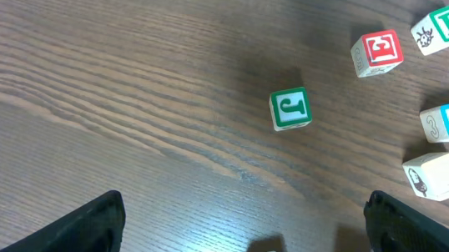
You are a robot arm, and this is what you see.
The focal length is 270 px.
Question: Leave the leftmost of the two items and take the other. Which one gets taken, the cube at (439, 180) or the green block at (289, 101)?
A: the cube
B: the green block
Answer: A

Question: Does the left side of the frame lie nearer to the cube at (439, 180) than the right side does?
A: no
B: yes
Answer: A

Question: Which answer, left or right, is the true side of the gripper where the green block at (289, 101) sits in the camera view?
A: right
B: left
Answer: A

